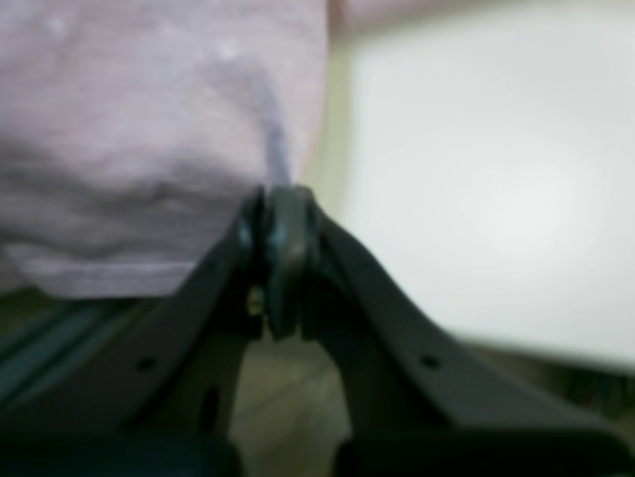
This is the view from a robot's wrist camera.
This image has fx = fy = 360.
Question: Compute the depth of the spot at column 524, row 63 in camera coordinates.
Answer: 13.0 cm

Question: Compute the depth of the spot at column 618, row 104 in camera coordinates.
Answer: 13.4 cm

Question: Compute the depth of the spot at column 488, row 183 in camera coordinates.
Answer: 13.9 cm

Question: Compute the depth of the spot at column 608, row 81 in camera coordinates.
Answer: 13.2 cm

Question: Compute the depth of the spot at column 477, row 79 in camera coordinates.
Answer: 13.1 cm

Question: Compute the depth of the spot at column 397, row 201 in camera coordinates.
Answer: 14.0 cm

